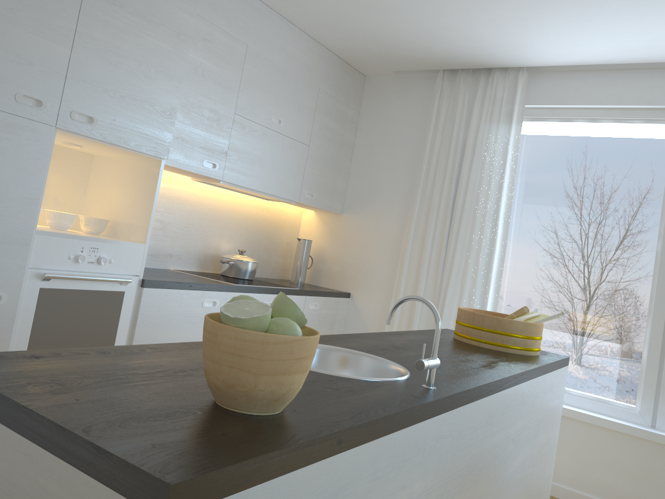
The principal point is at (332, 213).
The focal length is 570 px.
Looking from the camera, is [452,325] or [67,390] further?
[452,325]

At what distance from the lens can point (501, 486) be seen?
6.09 feet

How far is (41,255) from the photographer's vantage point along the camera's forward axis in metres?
2.39

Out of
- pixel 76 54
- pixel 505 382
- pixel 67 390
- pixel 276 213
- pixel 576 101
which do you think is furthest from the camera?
pixel 276 213

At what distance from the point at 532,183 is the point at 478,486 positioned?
269 centimetres

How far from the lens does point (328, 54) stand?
4.25 m

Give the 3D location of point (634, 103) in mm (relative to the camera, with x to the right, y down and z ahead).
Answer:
(1894, -688, 3609)

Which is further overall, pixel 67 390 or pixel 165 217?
pixel 165 217

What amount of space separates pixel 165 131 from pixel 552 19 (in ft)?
7.12

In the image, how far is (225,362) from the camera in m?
0.93

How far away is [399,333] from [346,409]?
1350 millimetres

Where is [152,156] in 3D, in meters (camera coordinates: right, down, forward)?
(-0.88, -0.27, 2.80)

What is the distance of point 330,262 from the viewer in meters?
4.63

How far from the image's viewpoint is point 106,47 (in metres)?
2.51

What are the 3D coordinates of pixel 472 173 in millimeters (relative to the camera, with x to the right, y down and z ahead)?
(977, -275, 4011)

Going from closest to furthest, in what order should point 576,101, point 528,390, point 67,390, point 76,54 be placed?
point 67,390 < point 528,390 < point 76,54 < point 576,101

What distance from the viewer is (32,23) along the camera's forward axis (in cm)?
224

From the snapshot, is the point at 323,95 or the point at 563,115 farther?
the point at 323,95

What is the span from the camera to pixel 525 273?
3.89 metres

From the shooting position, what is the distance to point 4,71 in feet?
7.12

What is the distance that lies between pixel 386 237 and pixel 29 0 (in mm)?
2871

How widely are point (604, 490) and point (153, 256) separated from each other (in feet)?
9.99

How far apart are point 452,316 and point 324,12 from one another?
2164 millimetres
